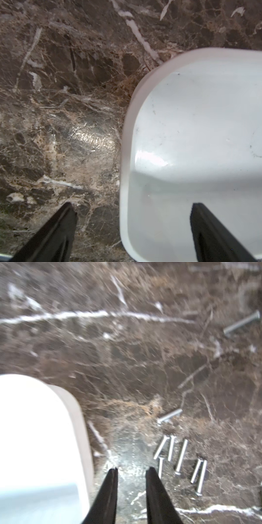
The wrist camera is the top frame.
Gripper-to-box at (183, 98) alignment offset, please.
Answer: right: 4.8 cm, up: 3.2 cm
What is the depth gap between the gripper fingertips and the box at (183, 98), along the approach direction only?
Answer: about 8.9 cm
